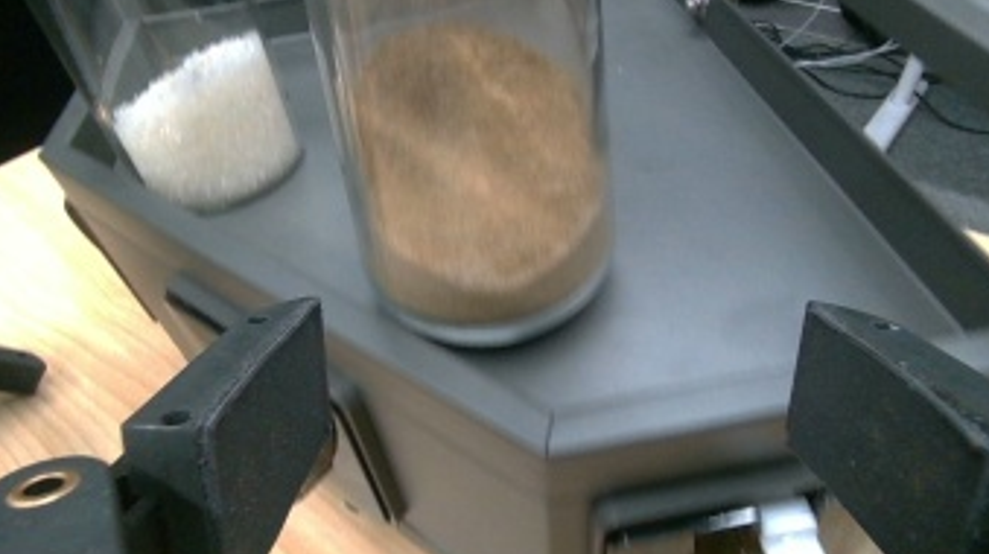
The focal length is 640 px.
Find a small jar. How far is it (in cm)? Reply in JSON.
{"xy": [141, 7], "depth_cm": 16.7}
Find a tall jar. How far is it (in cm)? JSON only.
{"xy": [456, 21], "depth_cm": 11.6}
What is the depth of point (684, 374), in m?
0.159
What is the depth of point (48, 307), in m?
0.359
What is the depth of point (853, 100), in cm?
159.3
